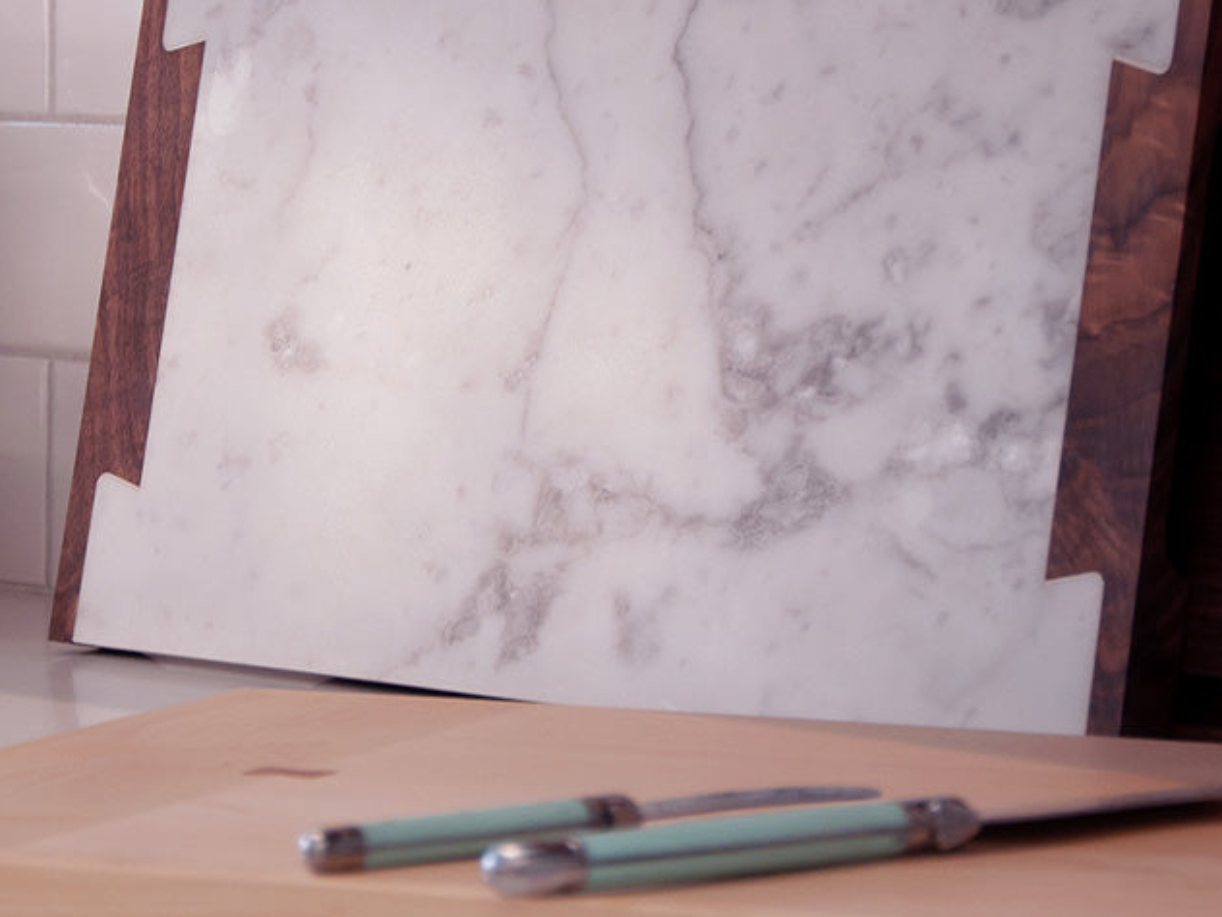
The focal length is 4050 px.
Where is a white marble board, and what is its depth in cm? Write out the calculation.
Location: (640, 295)
Edges: (95, 482), (1164, 66)
Apparent size = √((1164 − 95)² + (482 − 66)²) = 1147 px
Actual size ≈ 37.7 cm
Depth = focal length × actual size ÷ apparent size = 4050 × 37.7 ÷ 1147 = 133.1 cm
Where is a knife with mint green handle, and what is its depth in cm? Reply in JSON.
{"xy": [795, 842], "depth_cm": 102.8}
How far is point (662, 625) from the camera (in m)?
1.30
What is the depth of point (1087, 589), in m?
1.24
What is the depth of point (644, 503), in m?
1.31
